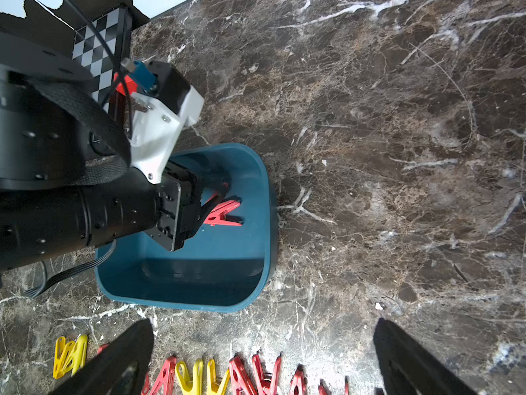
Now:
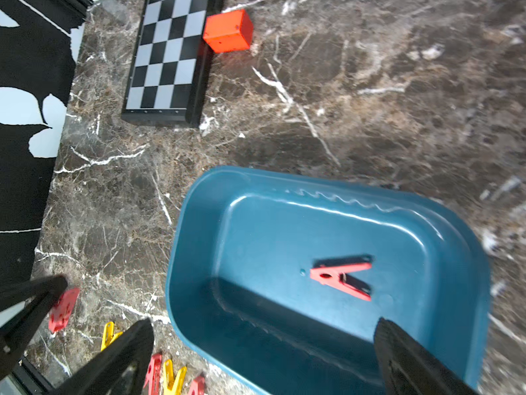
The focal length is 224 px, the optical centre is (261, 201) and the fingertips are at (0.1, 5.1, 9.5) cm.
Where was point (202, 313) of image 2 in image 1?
[132, 284]
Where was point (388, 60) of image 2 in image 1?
[232, 78]
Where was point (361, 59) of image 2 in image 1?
[217, 81]
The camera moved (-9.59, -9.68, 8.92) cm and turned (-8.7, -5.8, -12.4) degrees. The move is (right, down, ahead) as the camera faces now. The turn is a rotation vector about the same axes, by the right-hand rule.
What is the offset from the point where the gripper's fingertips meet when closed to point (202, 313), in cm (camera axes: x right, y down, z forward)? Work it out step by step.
Match in image 1: (132, 284)
Lens distortion: small
With the camera's turn undone = (132, 284) rotated by (8.7, 5.8, 12.4) degrees = (154, 220)
Shift in y = 220 − 313 = -93 px
Pixels from centre = 220 − 201 = 19 px
Depth = (focal length × move down − pixels from centre × move ahead) / shift = (224 × (-9.68) − 19 × 8.92) / (-93) = (-2168.32 − 169.48) / (-93) = -2337.8 / (-93) = 25.1 cm
Right of the camera ≈ -6.6 cm
Down from the camera ≈ 11.7 cm
Offset = (right, down, depth) − fingertips = (-6.6, 11.7, 25.1) − (0.1, 5.1, 9.5) = (-6.7, 6.6, 15.6) cm
Between the fingers? no
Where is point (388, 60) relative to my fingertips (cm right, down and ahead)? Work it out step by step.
Match in image 1: (232, 78)
Lens distortion: small
With the camera's turn undone = (232, 78) rotated by (8.7, 5.8, 12.4) degrees = (287, 29)
Shift in x = 287 − 388 = -101 px
Pixels from centre = 287 − 261 = 26 px
Depth = (focal length × move right − pixels from centre × move ahead) / shift = (224 × (-9.59) − 26 × 8.92) / (-101) = (-2148.16 − 231.92) / (-101) = -2380.08 / (-101) = 23.6 cm
Right of the camera ≈ 13.4 cm
Down from the camera ≈ -13.9 cm
Offset = (right, down, depth) − fingertips = (13.4, -13.9, 23.6) − (0.1, 5.1, 9.5) = (13.3, -19.0, 14.1) cm
Between the fingers? no
